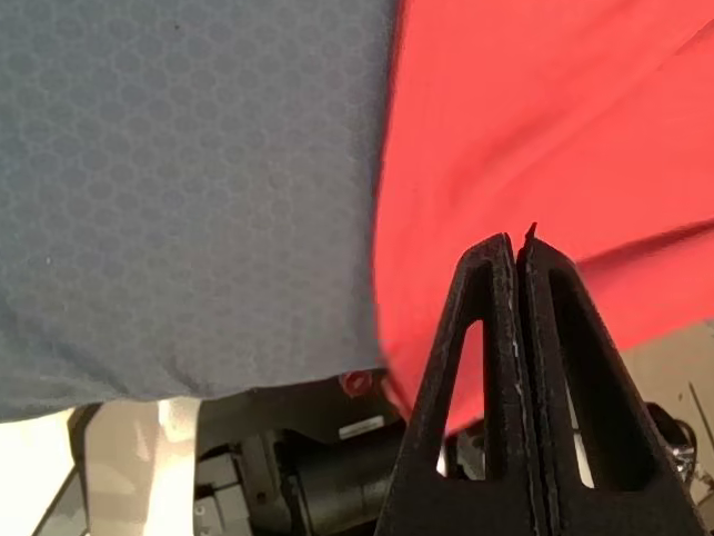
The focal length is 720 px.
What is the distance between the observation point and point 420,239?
24.4cm

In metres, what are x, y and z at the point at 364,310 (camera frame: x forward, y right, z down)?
(0.271, 0.003, 0.016)

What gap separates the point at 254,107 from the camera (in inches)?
8.71

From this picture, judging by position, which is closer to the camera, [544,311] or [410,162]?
[544,311]

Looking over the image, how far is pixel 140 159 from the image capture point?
218 millimetres

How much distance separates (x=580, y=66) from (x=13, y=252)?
0.600 ft

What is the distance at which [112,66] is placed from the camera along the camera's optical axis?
0.21 m

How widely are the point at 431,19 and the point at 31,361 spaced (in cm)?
16.4

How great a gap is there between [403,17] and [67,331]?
0.14 meters

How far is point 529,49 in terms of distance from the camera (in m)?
0.23

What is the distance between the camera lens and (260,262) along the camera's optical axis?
0.798ft

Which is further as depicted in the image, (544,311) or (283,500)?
(283,500)

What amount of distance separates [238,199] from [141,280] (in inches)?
1.55

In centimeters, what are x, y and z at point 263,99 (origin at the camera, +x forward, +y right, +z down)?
(22.1, -2.7, -5.0)

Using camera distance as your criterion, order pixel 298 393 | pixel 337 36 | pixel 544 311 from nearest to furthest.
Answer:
pixel 544 311 < pixel 337 36 < pixel 298 393

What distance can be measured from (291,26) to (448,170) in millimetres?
65

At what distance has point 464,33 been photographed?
227mm

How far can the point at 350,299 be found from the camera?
26.4 cm

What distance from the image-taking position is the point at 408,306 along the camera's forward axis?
0.25m

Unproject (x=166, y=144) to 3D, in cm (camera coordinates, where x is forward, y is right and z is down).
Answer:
(21.8, -5.4, -3.6)

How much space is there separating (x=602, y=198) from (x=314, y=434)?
44.3 cm

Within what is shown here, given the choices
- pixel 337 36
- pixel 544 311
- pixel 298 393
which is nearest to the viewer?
pixel 544 311

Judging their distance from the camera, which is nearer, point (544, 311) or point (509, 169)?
point (544, 311)
